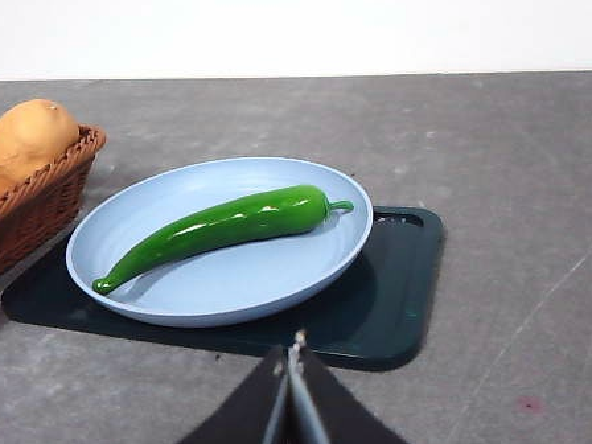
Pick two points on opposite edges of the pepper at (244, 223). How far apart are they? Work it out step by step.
Actual size ≈ 14.2 cm
Opposite edges: (115, 263), (326, 198)
Size in pixels = √((326 - 115)² + (263 - 198)²) = 221 px
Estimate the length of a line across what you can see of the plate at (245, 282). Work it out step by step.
Actual size ≈ 18.8 cm
Opposite edges: (69, 272), (371, 212)
Size in pixels = √((371 - 69)² + (272 - 212)²) = 308 px
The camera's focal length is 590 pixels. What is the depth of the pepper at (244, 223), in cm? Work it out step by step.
Distance = focal length × actual size / size in pixels = 590 × 14.2 / 221 = 37.9 cm
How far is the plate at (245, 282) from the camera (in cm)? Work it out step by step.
Distance = focal length × actual size / size in pixels = 590 × 18.8 / 308 = 36.0 cm
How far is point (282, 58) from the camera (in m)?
0.751
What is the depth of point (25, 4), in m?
0.807
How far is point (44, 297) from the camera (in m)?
0.381
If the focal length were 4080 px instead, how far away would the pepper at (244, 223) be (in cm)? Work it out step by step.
Distance = focal length × actual size / size in pixels = 4080 × 14.2 / 221 = 262.2 cm
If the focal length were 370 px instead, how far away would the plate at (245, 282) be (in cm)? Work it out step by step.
Distance = focal length × actual size / size in pixels = 370 × 18.8 / 308 = 22.6 cm
